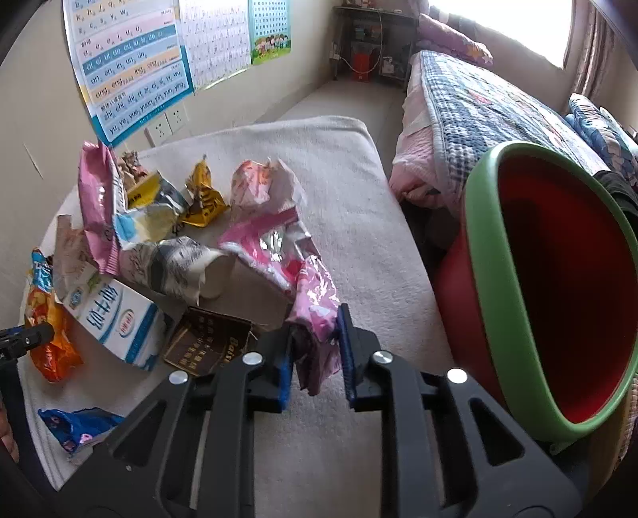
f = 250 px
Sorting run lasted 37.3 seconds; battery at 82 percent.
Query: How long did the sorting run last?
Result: 37.3 seconds
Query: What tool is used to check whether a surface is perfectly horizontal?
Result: A spirit level
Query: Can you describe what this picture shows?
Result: A gripper reaches toward a pile of crumpled wrappers and small packages on a cloth-covered surface, with a red and green bin beside it and a bed behind.
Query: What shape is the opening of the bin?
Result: Round
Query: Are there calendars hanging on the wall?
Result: Yes, there are
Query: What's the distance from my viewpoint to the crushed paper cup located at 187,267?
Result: Roughly 5.9 inches from the viewpoint.
